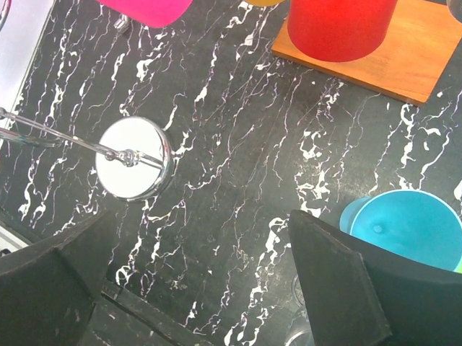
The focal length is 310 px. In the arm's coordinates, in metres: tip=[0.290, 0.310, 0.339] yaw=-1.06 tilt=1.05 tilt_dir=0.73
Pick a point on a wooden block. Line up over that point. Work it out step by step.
Wooden block: at (404, 62)
Going straight down, the gripper lands at: (277, 215)
Offset right in the image ~ 0.170 m
Offset up in the image ~ 0.190 m
Image right, in the arm's axes = (cos(yaw), sin(yaw)) = (cos(-1.06), sin(-1.06)) = (0.489, -0.872)
Image up, in the arm's axes = (-sin(yaw), cos(yaw)) = (0.872, 0.489)
Move = offset right * image right + offset up * image up = 0.170 * (0.489, -0.872) + 0.190 * (0.872, 0.489) = (0.249, -0.055) m
Goal = tip + move = (0.290, 0.310) + (0.249, -0.055) = (0.539, 0.255) m
Distance to move = sqrt(0.249**2 + (-0.055)**2) = 0.255 m
Already lined up (within 0.02 m)? 0.255 >= 0.02, so no
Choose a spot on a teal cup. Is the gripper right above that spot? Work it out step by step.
Teal cup: at (407, 226)
Going straight down, the gripper lands at: (277, 215)
Offset right in the image ~ 0.141 m
Offset up in the image ~ -0.014 m
Image right, in the arm's axes = (cos(yaw), sin(yaw)) = (cos(-1.06), sin(-1.06)) = (0.489, -0.872)
Image up, in the arm's axes = (-sin(yaw), cos(yaw)) = (0.872, 0.489)
Move = offset right * image right + offset up * image up = 0.141 * (0.489, -0.872) + (-0.014) * (0.872, 0.489) = (0.057, -0.130) m
Goal = tip + move = (0.290, 0.310) + (0.057, -0.130) = (0.347, 0.180) m
Distance to move = sqrt(0.057**2 + (-0.130)**2) = 0.142 m
Lined up (within 0.02 m)? 0.142 >= 0.02, so no
